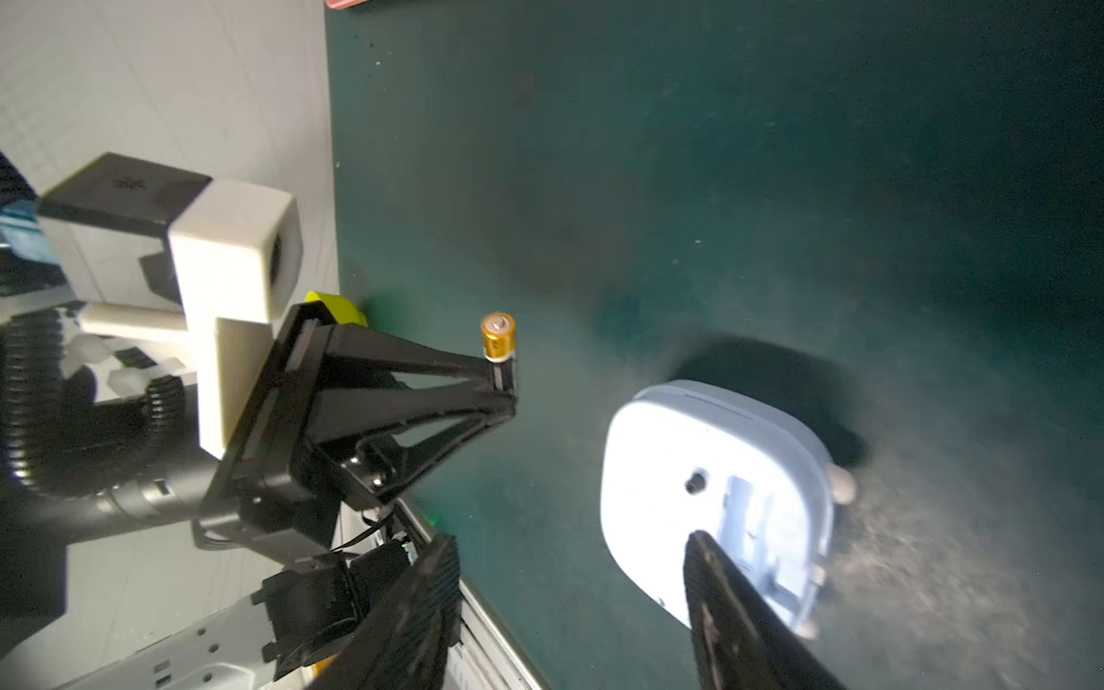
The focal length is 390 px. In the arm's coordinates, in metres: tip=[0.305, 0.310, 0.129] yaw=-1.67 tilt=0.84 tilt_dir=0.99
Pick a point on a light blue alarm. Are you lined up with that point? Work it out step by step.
Light blue alarm: at (710, 478)
Spot straight below the gripper: (708, 459)
Error right in the picture ≈ 0.002 m
Error up in the picture ≈ -0.007 m
Picture right, in the arm's axes = (cos(yaw), sin(yaw)) = (cos(-1.67), sin(-1.67)) = (-0.099, -0.995)
Picture up, in the arm's axes = (-sin(yaw), cos(yaw)) = (0.995, -0.099)
Move = error right * picture right + error up * picture up = 0.002 * (-0.099, -0.995) + (-0.007) * (0.995, -0.099) = (-0.007, -0.001) m
Target = tip + move = (0.305, 0.310) + (-0.007, -0.001) = (0.298, 0.309) m
Length of the move = sqrt((-0.007)^2 + (-0.001)^2) = 0.007 m
Lined up (within 0.02 m)? 0.007 < 0.02, so yes
